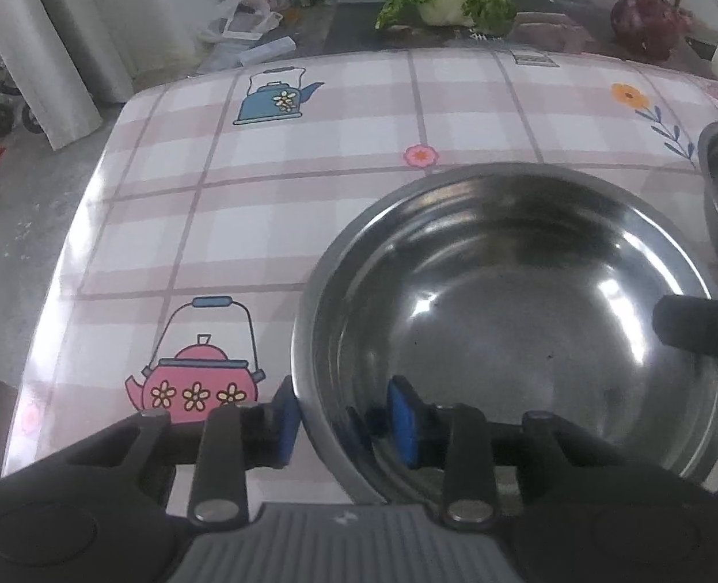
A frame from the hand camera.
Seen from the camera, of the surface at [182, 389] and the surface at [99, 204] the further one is the surface at [99, 204].
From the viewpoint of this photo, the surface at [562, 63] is 305 millimeters away.
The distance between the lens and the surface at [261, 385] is 194 millimeters.
